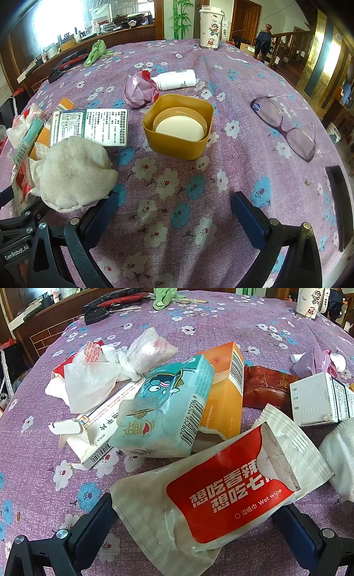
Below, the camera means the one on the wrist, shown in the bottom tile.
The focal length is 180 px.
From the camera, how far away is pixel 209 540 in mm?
80

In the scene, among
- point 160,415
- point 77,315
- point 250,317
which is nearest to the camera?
point 160,415

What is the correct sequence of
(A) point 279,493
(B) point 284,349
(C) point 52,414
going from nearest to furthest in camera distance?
(A) point 279,493
(C) point 52,414
(B) point 284,349

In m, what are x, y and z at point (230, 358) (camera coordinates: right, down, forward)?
(0.043, -0.061, 0.135)

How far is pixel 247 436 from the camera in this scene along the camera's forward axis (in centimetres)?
8.6

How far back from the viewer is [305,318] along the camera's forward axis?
347 mm

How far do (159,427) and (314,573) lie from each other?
100 millimetres

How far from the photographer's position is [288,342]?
0.801 feet

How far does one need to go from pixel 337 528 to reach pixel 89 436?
8.14 inches

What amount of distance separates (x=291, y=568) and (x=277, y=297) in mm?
990

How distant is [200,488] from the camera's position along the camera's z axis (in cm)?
8.6

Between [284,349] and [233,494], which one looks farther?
[284,349]

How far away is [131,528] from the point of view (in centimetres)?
8.9

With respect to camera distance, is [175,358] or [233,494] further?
[175,358]

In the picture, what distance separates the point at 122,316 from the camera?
358 millimetres

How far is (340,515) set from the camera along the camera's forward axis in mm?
85

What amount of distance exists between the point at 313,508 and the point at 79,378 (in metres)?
0.202

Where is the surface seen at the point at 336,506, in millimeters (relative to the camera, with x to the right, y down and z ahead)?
(123, 57, 89)

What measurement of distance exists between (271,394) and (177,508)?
11.3 cm

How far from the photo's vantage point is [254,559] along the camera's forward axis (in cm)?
8.2

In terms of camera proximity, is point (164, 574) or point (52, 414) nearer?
point (164, 574)

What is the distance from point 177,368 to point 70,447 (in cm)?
11.7

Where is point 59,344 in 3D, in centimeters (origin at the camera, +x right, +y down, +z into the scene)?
(-26.9, -19.9, 30.6)
